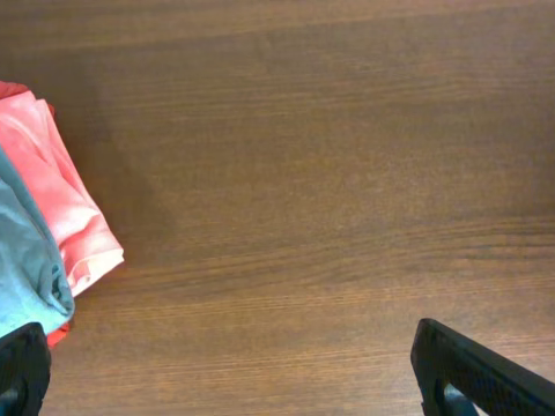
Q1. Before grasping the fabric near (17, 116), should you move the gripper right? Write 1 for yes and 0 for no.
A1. 0

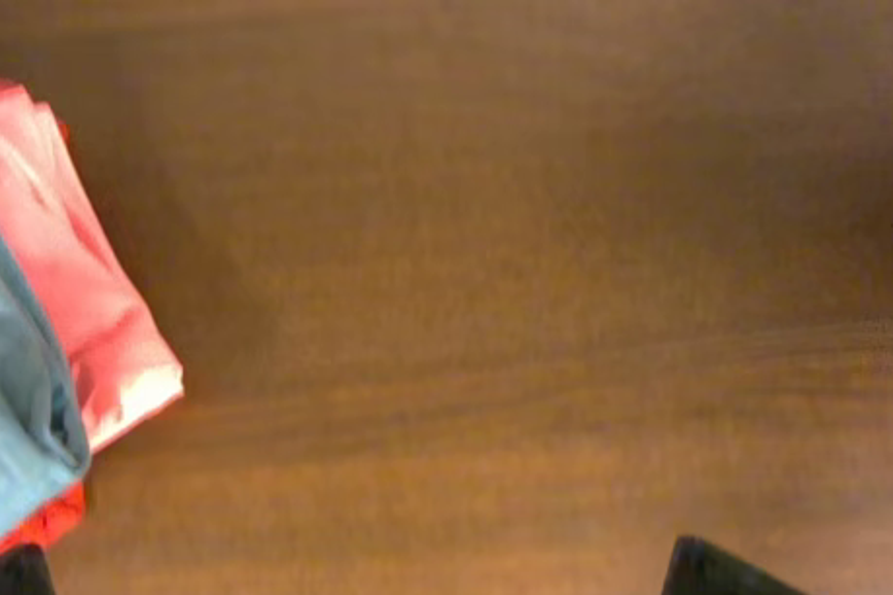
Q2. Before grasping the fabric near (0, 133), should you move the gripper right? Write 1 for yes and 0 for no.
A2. 0

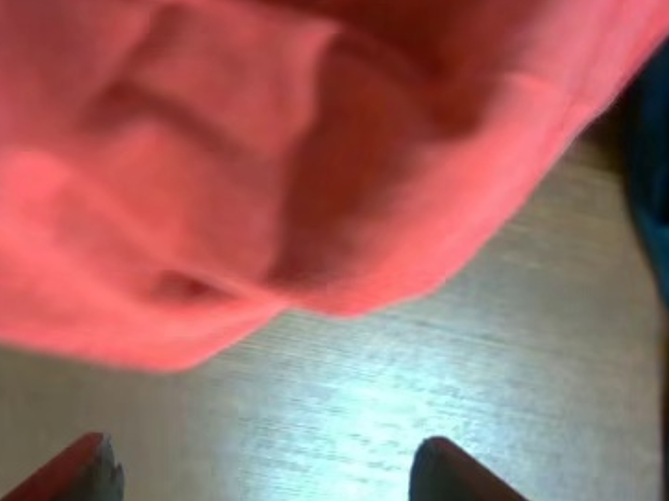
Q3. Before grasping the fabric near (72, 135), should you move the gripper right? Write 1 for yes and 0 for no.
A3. 0

